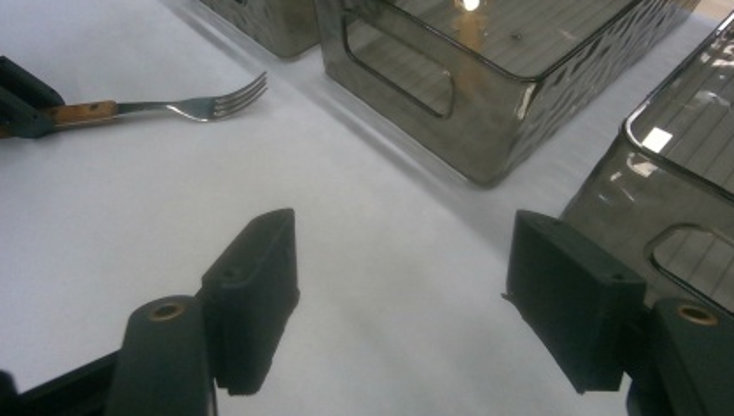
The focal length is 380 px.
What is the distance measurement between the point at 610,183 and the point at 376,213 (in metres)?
0.110

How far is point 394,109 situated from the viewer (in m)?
0.232

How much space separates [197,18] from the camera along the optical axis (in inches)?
12.60

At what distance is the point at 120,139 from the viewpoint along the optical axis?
247mm

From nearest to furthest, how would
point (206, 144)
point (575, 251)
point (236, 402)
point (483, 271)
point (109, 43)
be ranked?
point (575, 251)
point (236, 402)
point (483, 271)
point (206, 144)
point (109, 43)

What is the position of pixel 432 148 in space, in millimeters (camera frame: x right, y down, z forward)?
(39, -35, 226)

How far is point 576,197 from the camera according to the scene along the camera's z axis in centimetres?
16.6

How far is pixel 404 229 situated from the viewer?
20.5 cm

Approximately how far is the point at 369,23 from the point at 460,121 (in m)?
0.072

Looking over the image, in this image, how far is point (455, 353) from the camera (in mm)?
170

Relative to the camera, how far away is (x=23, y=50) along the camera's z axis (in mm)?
304

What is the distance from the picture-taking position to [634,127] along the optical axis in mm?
135

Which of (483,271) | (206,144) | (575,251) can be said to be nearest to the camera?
(575,251)

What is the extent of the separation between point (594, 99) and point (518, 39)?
0.075 m

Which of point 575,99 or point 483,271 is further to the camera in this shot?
point 575,99

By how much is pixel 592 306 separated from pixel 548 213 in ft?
0.488

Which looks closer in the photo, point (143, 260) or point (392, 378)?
point (392, 378)

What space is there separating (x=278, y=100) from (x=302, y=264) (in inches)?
4.89

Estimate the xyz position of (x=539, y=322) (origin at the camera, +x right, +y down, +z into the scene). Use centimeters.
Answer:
(4.0, 2.6, 8.7)

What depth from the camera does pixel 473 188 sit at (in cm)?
21.7

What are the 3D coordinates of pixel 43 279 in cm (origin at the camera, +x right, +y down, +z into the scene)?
(-16.8, 3.7, 19.6)

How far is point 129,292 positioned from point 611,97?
0.312m
